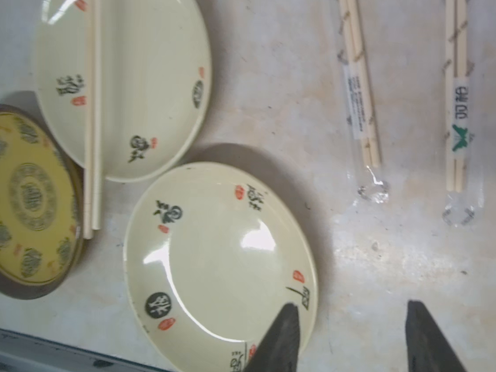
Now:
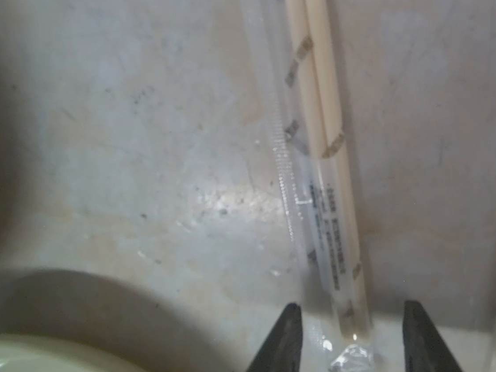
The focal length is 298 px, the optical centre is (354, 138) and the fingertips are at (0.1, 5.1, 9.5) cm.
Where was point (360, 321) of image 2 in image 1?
[373, 153]
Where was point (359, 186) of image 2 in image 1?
[371, 79]
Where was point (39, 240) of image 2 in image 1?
[217, 126]
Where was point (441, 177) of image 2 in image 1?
[408, 70]
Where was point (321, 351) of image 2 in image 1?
[354, 182]
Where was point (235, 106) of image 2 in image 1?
[316, 47]
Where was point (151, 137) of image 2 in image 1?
[278, 65]
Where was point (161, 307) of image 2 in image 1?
[271, 161]
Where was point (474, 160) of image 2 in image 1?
[421, 58]
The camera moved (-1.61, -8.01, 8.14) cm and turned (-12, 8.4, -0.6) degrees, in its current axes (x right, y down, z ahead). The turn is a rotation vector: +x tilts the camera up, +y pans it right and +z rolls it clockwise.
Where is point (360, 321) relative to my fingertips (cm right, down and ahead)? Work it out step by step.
Match in image 1: (373, 153)
Lens distortion: small
With the camera's turn undone = (373, 153) rotated by (12, -8.4, 0.6) degrees = (329, 90)
Disparity in y = 90 − 321 = -231 px
Pixels from centre = 90 − 138 = -48 px
Depth = (focal length × move down − pixels from centre × move ahead) ÷ disparity = (298 × (-8.01) − (-48) × 8.14) ÷ (-231) = (-2386.98 − (-390.72)) ÷ (-231) = -1996.26 ÷ (-231) = 8.6 cm
Right of the camera ≈ 0.2 cm
Down from the camera ≈ 4.9 cm
From the fingertips = (right, down, depth) − fingertips = (0.2, 4.9, 8.6) − (0.1, 5.1, 9.5) = (0.1, -0.2, -0.9) cm
Would closing now pinch that exact spot? yes
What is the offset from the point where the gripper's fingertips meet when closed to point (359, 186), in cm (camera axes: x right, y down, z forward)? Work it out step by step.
Match in image 1: (371, 79)
Lens distortion: small
With the camera's turn undone = (371, 79) rotated by (12, -8.4, 0.6) degrees = (328, 10)
Disparity in y = 10 − 186 = -176 px
Pixels from centre = 10 − 138 = -128 px
Depth = (focal length × move down − pixels from centre × move ahead) ÷ disparity = (298 × (-8.01) − (-128) × 8.14) ÷ (-176) = (-2386.98 − (-1041.92)) ÷ (-176) = -1345.06 ÷ (-176) = 7.6 cm
Right of the camera = (x − centre x) × depth ÷ focal length = (359 − 354) × 7.6 ÷ 298 = 0.1 cm
Down from the camera = (y − centre y) × depth ÷ focal length = (186 − 138) × 7.6 ÷ 298 = 1.2 cm
From the fingertips = (right, down, depth) − fingertips = (0.1, 1.2, 7.6) − (0.1, 5.1, 9.5) = (0.0, -3.9, -1.9) cm
Would closing now pinch that exact spot? no
